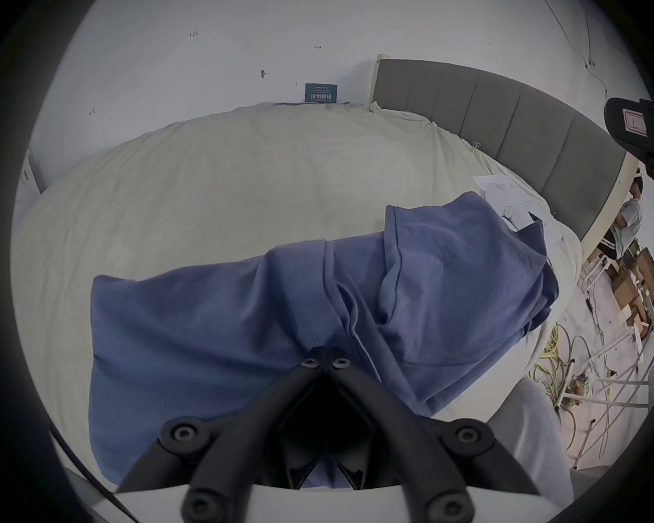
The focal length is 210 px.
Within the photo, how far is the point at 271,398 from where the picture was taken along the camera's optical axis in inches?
2.47

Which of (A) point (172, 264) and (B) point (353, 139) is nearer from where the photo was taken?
(A) point (172, 264)

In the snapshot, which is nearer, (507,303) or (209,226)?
(507,303)

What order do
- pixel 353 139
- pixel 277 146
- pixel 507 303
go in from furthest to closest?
pixel 353 139 → pixel 277 146 → pixel 507 303

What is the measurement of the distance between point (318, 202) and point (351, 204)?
39mm

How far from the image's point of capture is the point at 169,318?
0.118m

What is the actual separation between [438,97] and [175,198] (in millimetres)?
832

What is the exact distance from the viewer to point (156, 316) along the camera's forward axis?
116 mm

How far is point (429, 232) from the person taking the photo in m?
0.160

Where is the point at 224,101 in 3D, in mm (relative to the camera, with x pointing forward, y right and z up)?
(734, -504, 784)

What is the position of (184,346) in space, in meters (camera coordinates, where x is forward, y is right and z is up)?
(0.111, -0.096, -0.058)

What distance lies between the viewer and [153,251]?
0.548 ft

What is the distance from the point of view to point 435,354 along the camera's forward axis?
4.63 inches

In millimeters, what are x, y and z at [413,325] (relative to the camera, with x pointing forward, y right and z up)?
(125, 57, -43)

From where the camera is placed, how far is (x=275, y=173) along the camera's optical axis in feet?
0.889

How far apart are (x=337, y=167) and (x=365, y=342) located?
267 millimetres

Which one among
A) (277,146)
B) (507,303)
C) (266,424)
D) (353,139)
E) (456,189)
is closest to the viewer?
(266,424)

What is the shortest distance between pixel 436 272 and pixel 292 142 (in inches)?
13.81

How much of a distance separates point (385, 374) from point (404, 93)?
0.999m

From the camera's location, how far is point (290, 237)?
7.72 inches

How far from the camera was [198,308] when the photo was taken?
12.5 centimetres

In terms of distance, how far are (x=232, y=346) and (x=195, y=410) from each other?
0.053 metres

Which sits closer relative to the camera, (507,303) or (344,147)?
(507,303)
